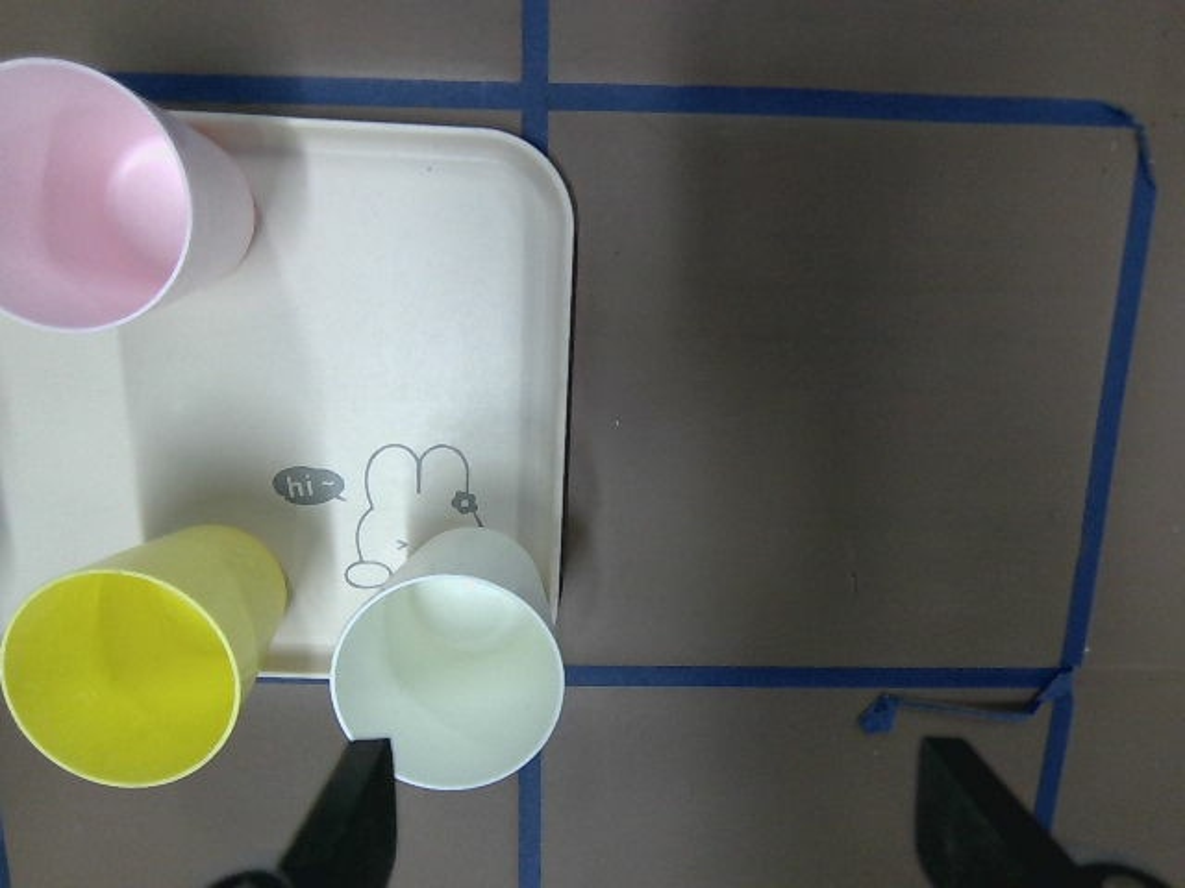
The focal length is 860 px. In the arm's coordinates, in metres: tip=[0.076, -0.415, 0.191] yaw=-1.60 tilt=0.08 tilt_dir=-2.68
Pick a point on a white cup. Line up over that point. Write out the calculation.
White cup: pixel (447, 666)
Spot straight below the gripper: (611, 497)
Gap right in the picture ~ -0.068 m
Gap up in the picture ~ -0.063 m
Picture right, in the arm's axes = (cos(yaw), sin(yaw)) = (cos(-1.60), sin(-1.60)) = (-0.029, -1.000)
Picture up, in the arm's axes = (-sin(yaw), cos(yaw)) = (1.000, -0.029)
Move = gap right * picture right + gap up * picture up = -0.068 * (-0.029, -1.000) + (-0.063) * (1.000, -0.029) = (-0.061, 0.070) m
New position = tip + move = (0.076, -0.415) + (-0.061, 0.070) = (0.015, -0.345) m
Distance to move = sqrt((-0.061)**2 + 0.070**2) = 0.093 m
Lined up before the move (within 0.02 m)? 0.093 >= 0.02, so no
